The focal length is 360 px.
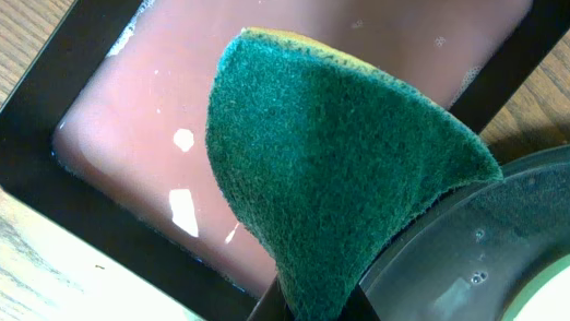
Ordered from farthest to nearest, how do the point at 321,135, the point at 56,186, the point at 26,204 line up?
the point at 56,186
the point at 26,204
the point at 321,135

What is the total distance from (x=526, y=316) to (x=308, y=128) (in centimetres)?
25.9

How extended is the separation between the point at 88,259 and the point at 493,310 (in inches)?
10.59

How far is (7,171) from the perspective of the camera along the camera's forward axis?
0.182m

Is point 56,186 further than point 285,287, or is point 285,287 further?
point 56,186

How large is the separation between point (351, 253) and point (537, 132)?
0.210m

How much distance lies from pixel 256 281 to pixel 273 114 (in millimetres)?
182

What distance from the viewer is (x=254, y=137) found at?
0.229 feet

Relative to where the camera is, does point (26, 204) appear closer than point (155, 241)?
Yes

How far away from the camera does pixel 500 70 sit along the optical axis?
0.188 metres

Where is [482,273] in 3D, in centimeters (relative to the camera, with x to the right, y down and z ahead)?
(13.3, 7.6, 22.7)

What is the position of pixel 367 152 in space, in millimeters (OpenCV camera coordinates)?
(16, -2, 67)

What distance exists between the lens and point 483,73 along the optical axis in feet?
0.658

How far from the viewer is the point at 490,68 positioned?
196 millimetres

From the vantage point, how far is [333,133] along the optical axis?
67 mm

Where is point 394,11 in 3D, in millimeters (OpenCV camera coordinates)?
(63, -85, 198)

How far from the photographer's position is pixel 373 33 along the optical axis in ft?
0.659

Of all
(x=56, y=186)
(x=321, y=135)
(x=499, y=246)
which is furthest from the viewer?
(x=499, y=246)

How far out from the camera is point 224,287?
0.220 m

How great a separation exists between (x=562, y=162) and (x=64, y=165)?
0.303 m

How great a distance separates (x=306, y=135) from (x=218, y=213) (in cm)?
16.4

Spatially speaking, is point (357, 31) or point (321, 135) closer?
point (321, 135)

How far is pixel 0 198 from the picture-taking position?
223mm
